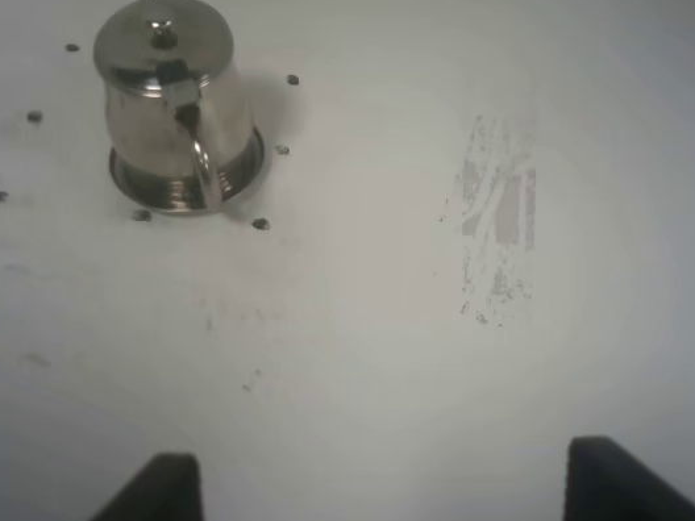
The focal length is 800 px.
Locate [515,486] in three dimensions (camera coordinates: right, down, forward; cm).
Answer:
(7.9, 10.6, 37.6)

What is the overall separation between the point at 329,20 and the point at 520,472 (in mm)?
356

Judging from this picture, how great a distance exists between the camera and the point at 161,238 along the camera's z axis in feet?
1.52

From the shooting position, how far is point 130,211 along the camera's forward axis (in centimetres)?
47.4

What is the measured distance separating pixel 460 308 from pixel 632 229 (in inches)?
4.69

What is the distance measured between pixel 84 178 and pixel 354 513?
10.27 inches

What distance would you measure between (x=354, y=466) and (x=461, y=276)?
0.13 metres

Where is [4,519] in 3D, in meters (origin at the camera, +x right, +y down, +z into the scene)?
(-0.154, 0.117, 0.363)

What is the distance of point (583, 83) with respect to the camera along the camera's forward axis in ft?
1.80

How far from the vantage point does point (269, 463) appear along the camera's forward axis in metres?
0.38

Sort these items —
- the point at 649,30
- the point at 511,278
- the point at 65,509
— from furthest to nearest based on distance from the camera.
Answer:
the point at 649,30
the point at 511,278
the point at 65,509

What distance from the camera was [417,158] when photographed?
0.50 meters

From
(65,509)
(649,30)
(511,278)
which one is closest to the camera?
(65,509)

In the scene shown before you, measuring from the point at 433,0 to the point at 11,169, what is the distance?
0.32m

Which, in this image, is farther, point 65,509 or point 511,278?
point 511,278

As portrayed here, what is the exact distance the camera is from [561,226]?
0.47 m

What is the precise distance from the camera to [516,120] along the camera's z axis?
0.53 meters

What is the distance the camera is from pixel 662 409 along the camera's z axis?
40.1 cm

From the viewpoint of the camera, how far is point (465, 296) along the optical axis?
1.444 feet

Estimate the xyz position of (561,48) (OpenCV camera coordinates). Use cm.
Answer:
(15.0, -14.9, 57.0)

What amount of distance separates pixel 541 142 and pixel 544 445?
20.8 cm

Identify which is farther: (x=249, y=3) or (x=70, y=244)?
(x=249, y=3)

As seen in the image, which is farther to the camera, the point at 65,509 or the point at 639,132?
the point at 639,132
